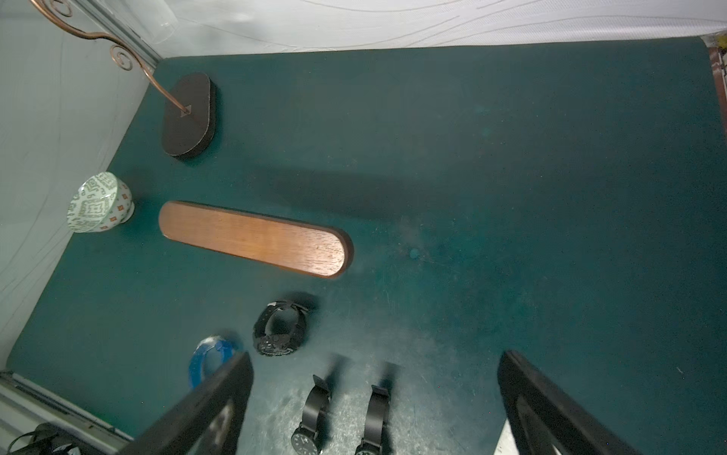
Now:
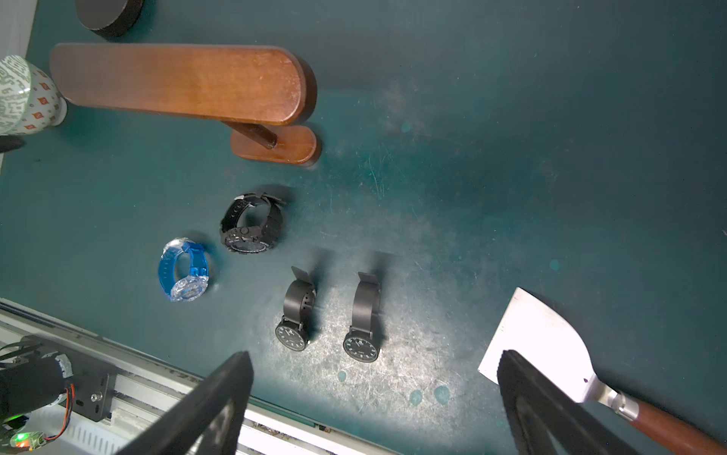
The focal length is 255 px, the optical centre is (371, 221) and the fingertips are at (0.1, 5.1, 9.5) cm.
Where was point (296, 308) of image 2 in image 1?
[314, 416]
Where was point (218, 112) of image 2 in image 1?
[280, 262]
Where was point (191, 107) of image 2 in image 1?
[261, 256]
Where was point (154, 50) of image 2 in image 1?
[242, 218]
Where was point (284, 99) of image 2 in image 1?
[330, 261]
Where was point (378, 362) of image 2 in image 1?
out of view
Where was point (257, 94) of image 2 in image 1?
[311, 255]
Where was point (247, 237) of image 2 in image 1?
[278, 345]
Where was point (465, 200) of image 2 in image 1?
[462, 321]
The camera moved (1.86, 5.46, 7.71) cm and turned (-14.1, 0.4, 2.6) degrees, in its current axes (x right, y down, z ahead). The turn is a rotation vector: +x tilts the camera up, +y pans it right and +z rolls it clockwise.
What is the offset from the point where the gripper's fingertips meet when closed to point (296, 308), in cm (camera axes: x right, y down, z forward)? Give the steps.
In image 1: (314, 416)
Lens distortion: small
Without the rotation = (314, 416) rotated by (14.1, -0.4, -2.6) degrees = (326, 333)
Shift in x = 326 − 296 = 30 px
Pixels from centre = 326 − 371 = -45 px
Depth = (focal length × move right − pixels from centre × move ahead) ÷ shift = (255 × 1.86 − (-45) × 7.71) ÷ 30 = (474.3 − (-346.95)) ÷ 30 = 821.25 ÷ 30 = 27.4 cm
Right of the camera ≈ -8.1 cm
Down from the camera ≈ 8.7 cm
From the fingertips = (right, down, depth) − fingertips = (-8.1, 8.7, 27.4) − (0.1, 5.1, 9.5) = (-8.2, 3.6, 17.9) cm
Would the fingertips close on that exact spot? no
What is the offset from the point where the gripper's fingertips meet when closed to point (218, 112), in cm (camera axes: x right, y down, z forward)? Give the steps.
In image 1: (280, 262)
Lens distortion: small, but non-square pixels can throw off triangulation
Depth by eye ≈ 19.1 cm
Right of the camera ≈ -11.5 cm
Down from the camera ≈ -7.7 cm
From the fingertips = (right, down, depth) − fingertips = (-11.5, -7.7, 19.1) − (0.1, 5.1, 9.5) = (-11.6, -12.8, 9.6) cm
Would the fingertips close on that exact spot? no
